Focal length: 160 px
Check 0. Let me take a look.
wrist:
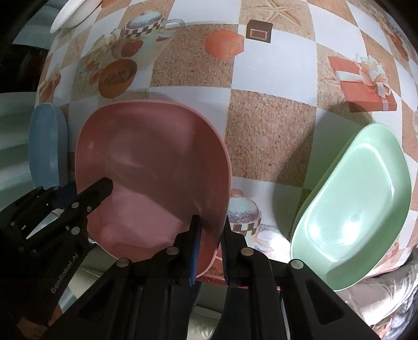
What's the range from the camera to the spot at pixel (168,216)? The estimated depth of the spot at pixel (168,216) from the camera is 15.3 cm.
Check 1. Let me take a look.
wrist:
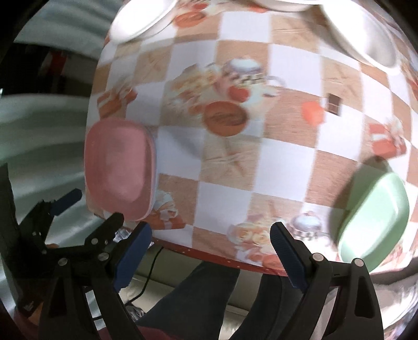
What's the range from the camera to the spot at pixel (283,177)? The image puts the spot at pixel (283,177) at a depth of 22.5 cm.
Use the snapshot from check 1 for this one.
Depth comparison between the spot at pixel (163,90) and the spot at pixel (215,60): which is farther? Checking the spot at pixel (163,90) against the spot at pixel (215,60), the farther from the camera turns out to be the spot at pixel (163,90).
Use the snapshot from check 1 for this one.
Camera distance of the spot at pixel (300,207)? The distance between the lens and the spot at pixel (300,207) is 22.4 cm.
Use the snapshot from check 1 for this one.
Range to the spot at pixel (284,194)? The range from the camera to the spot at pixel (284,194) is 22.9 cm.
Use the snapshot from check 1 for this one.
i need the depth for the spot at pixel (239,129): Looking through the camera, the spot at pixel (239,129) is about 23.3 cm away.
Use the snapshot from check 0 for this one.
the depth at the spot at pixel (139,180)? Seen from the camera, the spot at pixel (139,180) lies at a depth of 15.0 cm.
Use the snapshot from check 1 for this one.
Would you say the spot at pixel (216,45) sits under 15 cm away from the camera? no
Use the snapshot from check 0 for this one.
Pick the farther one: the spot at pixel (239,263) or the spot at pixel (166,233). Of the spot at pixel (239,263) and the spot at pixel (166,233), the more distant from the viewpoint is the spot at pixel (166,233).
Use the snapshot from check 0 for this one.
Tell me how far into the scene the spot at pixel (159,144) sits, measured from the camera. The camera is separated from the spot at pixel (159,144) by 13.2 cm.
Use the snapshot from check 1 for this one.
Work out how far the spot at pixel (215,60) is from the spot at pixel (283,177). The distance of the spot at pixel (215,60) from the spot at pixel (283,177) is about 22.0 cm.
